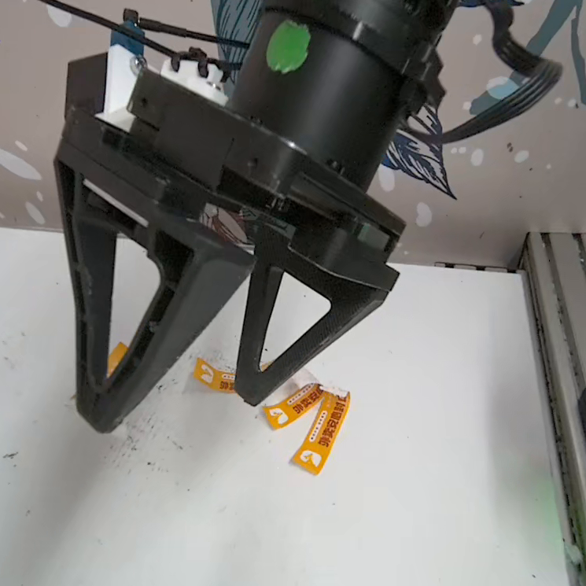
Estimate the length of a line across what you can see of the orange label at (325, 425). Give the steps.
Actual size ≈ 5.9 cm
Opposite edges: (306, 469), (339, 396)
Size in the image = √((339 - 306)² + (469 - 396)²) = 80 px
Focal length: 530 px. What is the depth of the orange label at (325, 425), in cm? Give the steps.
Depth = focal length · actual size / size in the image = 530 · 5.9 / 80 = 39.1 cm
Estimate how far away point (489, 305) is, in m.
0.463
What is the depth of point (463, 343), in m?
0.431
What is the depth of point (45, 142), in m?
0.601
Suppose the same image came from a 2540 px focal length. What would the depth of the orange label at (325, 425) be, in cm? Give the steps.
Depth = focal length · actual size / size in the image = 2540 · 5.9 / 80 = 187.3 cm
